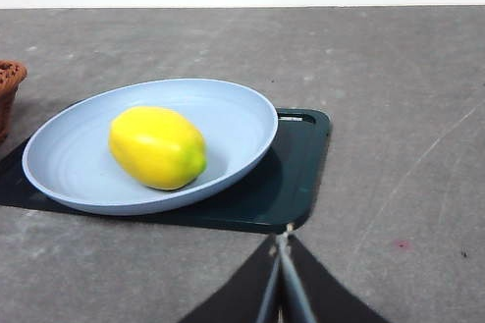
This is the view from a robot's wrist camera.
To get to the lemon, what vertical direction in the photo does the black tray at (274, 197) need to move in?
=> up
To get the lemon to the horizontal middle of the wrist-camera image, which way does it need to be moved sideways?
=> right
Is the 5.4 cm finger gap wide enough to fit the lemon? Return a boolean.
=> false
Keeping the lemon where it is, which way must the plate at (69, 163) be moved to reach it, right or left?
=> right
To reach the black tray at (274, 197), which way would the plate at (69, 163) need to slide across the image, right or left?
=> right
